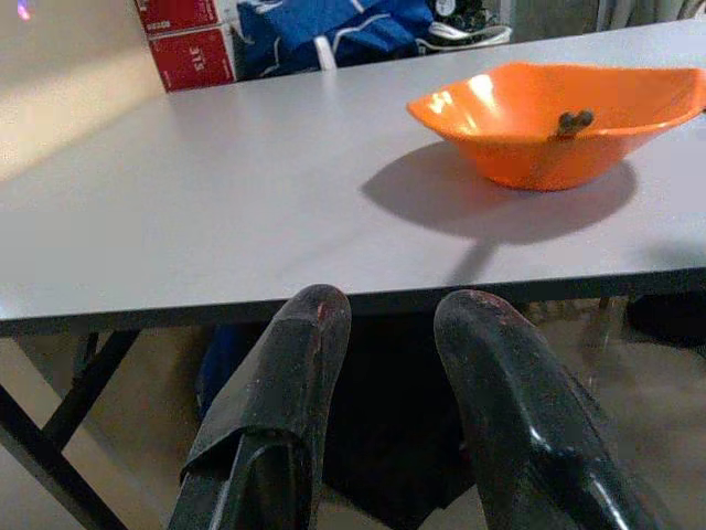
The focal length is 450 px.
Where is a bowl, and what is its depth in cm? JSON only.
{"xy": [515, 116], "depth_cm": 40.0}
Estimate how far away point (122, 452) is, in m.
0.69
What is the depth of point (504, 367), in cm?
6.8
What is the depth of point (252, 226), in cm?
34.3
